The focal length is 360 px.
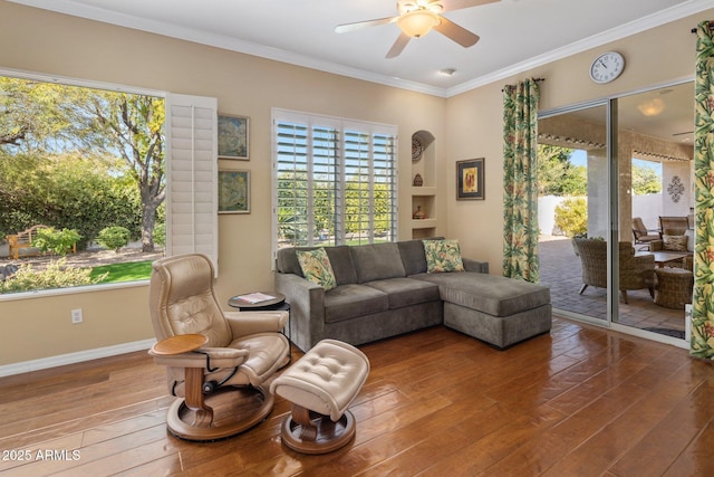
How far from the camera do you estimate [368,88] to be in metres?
4.77

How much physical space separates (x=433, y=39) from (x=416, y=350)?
314cm

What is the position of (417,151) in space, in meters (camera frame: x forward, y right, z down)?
(5.58, 0.93, -1.34)

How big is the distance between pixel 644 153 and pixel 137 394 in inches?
199

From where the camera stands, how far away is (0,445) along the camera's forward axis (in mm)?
2053

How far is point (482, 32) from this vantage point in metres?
3.64

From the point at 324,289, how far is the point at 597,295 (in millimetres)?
3135

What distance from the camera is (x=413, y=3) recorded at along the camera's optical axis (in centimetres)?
241

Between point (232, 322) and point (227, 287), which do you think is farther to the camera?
point (227, 287)

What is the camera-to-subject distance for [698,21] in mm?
3150

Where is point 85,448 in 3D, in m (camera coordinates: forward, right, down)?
(2.02, -1.51, 1.17)

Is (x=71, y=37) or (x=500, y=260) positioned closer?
(x=71, y=37)

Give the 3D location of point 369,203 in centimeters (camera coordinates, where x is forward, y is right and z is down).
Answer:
(478, 17, -45)

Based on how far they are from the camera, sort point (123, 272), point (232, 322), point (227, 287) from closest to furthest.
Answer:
point (232, 322) → point (227, 287) → point (123, 272)

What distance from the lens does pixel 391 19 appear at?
2.57 metres

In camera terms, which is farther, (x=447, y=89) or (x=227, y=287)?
(x=447, y=89)

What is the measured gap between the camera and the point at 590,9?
3.22m

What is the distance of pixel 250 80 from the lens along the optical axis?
12.9ft

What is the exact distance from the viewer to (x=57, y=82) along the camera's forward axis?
308 centimetres

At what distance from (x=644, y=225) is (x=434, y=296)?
2274 millimetres

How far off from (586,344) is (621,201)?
1.54 metres

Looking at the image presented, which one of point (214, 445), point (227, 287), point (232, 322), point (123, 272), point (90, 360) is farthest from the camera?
point (123, 272)

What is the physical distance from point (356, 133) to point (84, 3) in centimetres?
286
